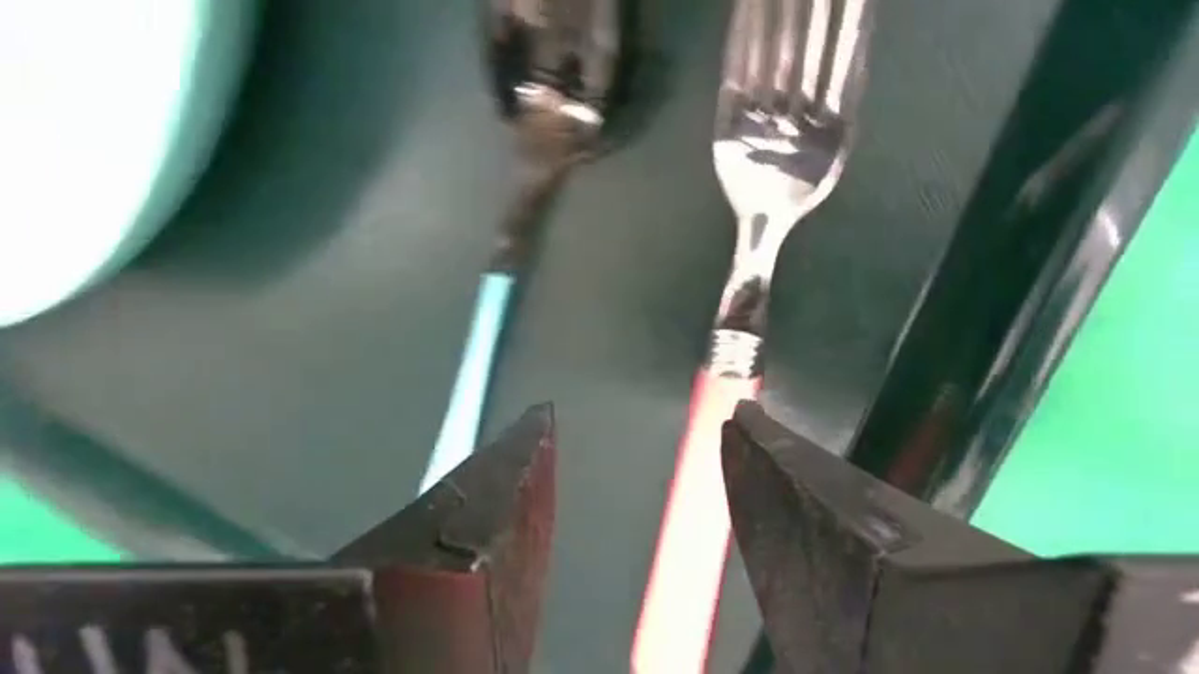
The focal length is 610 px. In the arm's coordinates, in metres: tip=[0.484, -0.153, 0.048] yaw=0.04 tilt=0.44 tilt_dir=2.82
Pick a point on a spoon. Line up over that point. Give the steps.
Spoon: at (484, 347)
Where the gripper would land: (704, 384)
Gap right in the image ~ -0.061 m
Gap up in the image ~ 0.002 m
Image right, in the arm's axes = (cos(yaw), sin(yaw)) = (cos(0.04), sin(0.04)) = (0.999, 0.040)
Image up, in the arm's axes = (-sin(yaw), cos(yaw)) = (-0.040, 0.999)
Move = gap right * image right + gap up * image up = -0.061 * (0.999, 0.040) + 0.002 * (-0.040, 0.999) = (-0.061, 0.000) m
Target = tip + move = (0.484, -0.153) + (-0.061, 0.000) = (0.423, -0.153) m
Distance to move = sqrt((-0.061)**2 + 0.000**2) = 0.061 m
Lined up to begin with (within 0.02 m)? 0.061 >= 0.02, so no
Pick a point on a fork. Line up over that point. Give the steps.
Fork: at (752, 223)
Where the gripper would land: (704, 384)
Gap right in the image ~ 0.010 m
Gap up in the image ~ 0.038 m
Image right, in the arm's axes = (cos(yaw), sin(yaw)) = (cos(0.04), sin(0.04)) = (0.999, 0.040)
Image up, in the arm's axes = (-sin(yaw), cos(yaw)) = (-0.040, 0.999)
Move = gap right * image right + gap up * image up = 0.010 * (0.999, 0.040) + 0.038 * (-0.040, 0.999) = (0.008, 0.038) m
Target = tip + move = (0.484, -0.153) + (0.008, 0.038) = (0.492, -0.115) m
Distance to move = sqrt(0.008**2 + 0.038**2) = 0.039 m
Lined up to begin with (within 0.02 m)? 0.039 >= 0.02, so no
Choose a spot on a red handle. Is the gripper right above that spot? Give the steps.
Red handle: at (679, 515)
Where the gripper would land: (704, 384)
Gap right in the image ~ -0.003 m
Gap up in the image ~ -0.033 m
Image right, in the arm's axes = (cos(yaw), sin(yaw)) = (cos(0.04), sin(0.04)) = (0.999, 0.040)
Image up, in the arm's axes = (-sin(yaw), cos(yaw)) = (-0.040, 0.999)
Move = gap right * image right + gap up * image up = -0.003 * (0.999, 0.040) + (-0.033) * (-0.040, 0.999) = (-0.002, -0.033) m
Target = tip + move = (0.484, -0.153) + (-0.002, -0.033) = (0.482, -0.186) m
Distance to move = sqrt((-0.002)**2 + (-0.033)**2) = 0.033 m
Lined up (within 0.02 m)? 0.033 >= 0.02, so no
